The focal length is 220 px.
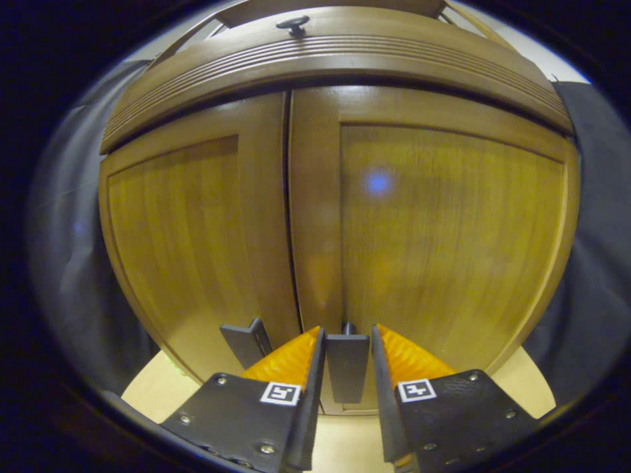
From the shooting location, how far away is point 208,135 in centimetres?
11.7

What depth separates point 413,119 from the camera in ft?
0.307

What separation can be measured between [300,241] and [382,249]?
5.1 cm

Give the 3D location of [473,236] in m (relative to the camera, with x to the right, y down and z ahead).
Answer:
(0.105, 0.000, 0.112)

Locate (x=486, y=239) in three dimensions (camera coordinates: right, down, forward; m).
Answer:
(0.116, 0.002, 0.111)

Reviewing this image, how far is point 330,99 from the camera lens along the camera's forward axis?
0.319 feet

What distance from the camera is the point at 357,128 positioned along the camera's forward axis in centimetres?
10.2

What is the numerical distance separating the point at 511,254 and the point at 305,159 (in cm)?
16.8

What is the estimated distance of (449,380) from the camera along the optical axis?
5.2cm

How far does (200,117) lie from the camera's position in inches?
4.41

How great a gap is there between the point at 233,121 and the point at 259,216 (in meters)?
0.074

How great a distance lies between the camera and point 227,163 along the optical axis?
4.88 inches

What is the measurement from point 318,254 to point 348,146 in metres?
0.076

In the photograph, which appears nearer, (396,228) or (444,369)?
(444,369)

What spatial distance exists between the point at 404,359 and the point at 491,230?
0.112 meters

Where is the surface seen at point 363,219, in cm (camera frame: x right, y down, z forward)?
(2.8, -1.1, 12.2)

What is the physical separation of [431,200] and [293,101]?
107 millimetres

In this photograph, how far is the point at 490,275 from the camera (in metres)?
0.119

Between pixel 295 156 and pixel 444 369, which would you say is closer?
pixel 444 369

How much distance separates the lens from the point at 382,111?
0.095m
